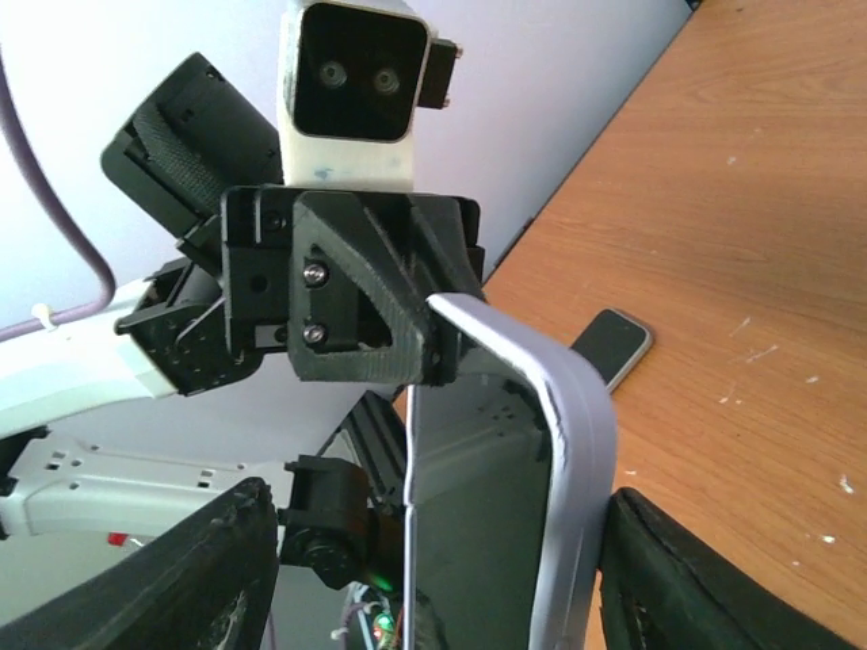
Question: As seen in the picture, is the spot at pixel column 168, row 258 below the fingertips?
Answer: no

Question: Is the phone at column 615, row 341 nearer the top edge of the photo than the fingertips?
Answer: yes

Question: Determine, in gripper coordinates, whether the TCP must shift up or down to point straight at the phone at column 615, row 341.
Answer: down

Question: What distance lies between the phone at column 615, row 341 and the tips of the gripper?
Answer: 39.4 cm

